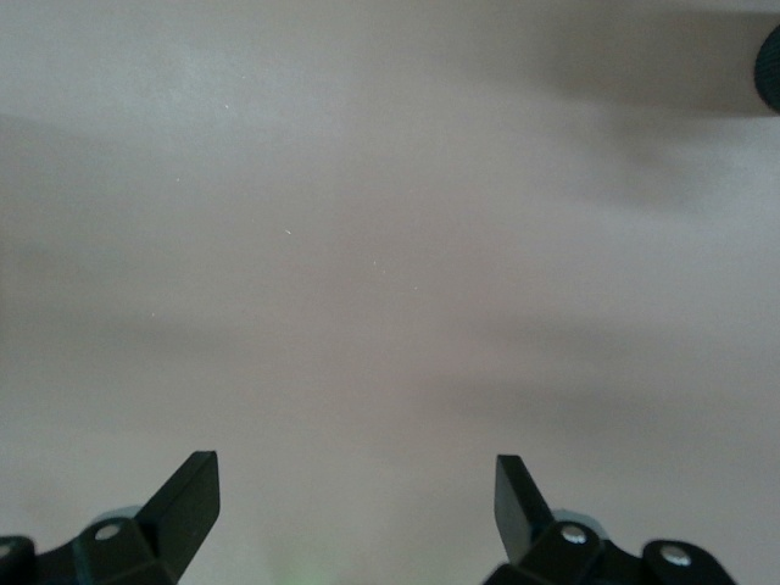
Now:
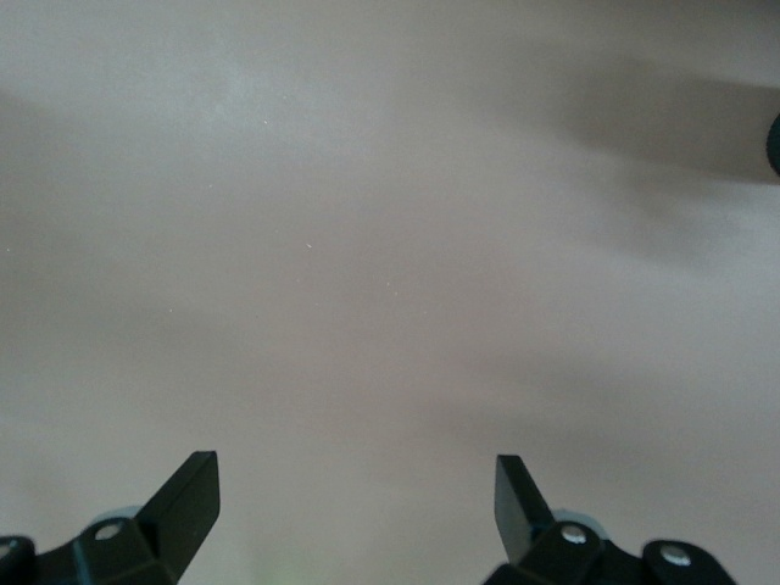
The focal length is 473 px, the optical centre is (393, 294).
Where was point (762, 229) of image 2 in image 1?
[755, 165]
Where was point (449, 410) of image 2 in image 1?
[450, 385]
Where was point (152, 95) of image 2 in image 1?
[104, 89]
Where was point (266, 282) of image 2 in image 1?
[248, 274]
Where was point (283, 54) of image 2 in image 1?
[237, 30]
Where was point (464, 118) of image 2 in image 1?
[436, 80]
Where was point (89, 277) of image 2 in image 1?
[64, 288]
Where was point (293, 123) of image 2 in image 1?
[256, 104]
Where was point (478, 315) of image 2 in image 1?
[470, 285]
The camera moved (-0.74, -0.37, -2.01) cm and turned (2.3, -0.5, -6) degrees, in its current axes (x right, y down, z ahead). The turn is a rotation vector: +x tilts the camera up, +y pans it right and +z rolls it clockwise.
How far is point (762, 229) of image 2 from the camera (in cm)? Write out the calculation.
Match in image 1: (755, 165)
Lens distortion: small
Corrected for the turn = (755, 165) rotated by (-2.3, 0.5, 6) degrees = (769, 223)
Parallax in x = 769 - 762 = 7 px, too small to triangulate
Estimated depth ≈ 51.7 cm
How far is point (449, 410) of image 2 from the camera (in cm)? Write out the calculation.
Match in image 1: (450, 385)
Lens distortion: small
Corrected for the turn = (450, 385) rotated by (-2.3, 0.5, 6) degrees = (444, 411)
Parallax in x = 444 - 449 = -5 px, too small to triangulate
Estimated depth ≈ 57.2 cm
